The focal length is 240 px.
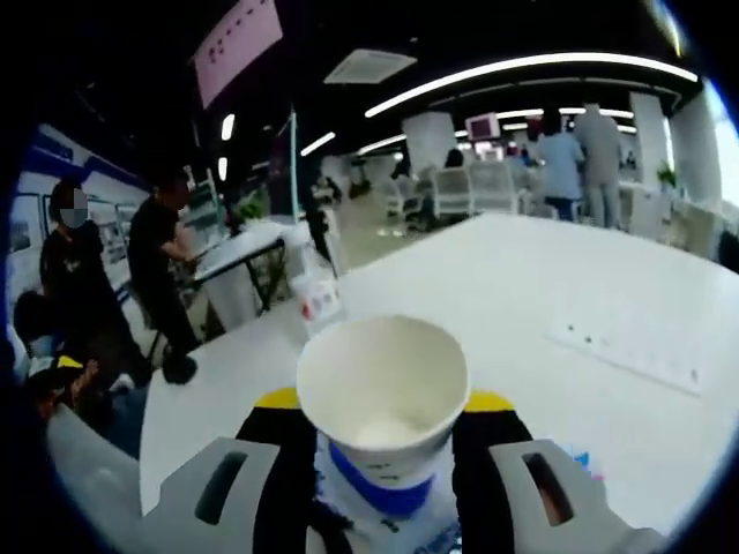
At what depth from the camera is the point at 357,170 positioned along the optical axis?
4.807 m

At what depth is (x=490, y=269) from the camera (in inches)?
18.49

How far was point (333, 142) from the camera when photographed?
449.0cm

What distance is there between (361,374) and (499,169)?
2.414 metres

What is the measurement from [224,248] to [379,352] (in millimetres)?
613

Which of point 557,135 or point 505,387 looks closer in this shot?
point 505,387

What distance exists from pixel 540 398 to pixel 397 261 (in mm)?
467

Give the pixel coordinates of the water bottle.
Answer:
[314,299]

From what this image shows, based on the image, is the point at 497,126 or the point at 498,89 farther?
the point at 498,89

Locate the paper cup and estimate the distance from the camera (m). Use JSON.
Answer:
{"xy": [383, 403], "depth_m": 0.125}

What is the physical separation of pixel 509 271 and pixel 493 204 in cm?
199.4

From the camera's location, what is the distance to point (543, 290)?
0.357m

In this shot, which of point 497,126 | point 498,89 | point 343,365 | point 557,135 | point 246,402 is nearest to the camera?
point 343,365

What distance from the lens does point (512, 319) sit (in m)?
0.318

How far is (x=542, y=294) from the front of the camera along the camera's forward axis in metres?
0.348

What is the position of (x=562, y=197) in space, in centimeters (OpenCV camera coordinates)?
(168.8, -78.6, 172.8)

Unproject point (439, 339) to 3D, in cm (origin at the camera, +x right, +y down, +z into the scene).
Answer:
(2.6, 2.6, 10.5)

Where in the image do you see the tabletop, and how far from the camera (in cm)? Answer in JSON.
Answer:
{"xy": [554, 300], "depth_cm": 32.5}

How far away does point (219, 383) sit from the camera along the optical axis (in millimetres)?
300

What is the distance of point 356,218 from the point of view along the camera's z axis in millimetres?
4490
